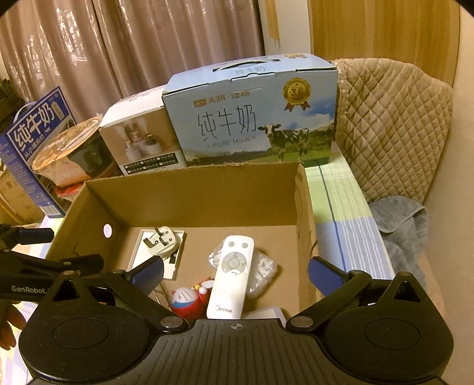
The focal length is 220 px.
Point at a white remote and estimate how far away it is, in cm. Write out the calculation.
Location: (231, 281)
Opposite edges: (215, 274), (248, 281)
Apparent span = √((248 - 215)² + (281 - 274)²) = 34 px
True span ≈ 4.1 cm
Depth = focal length · true span / apparent span = 220 · 4.1 / 34 = 26.5 cm
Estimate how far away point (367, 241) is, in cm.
29.5
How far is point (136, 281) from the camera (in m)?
0.089
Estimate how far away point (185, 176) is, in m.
0.274
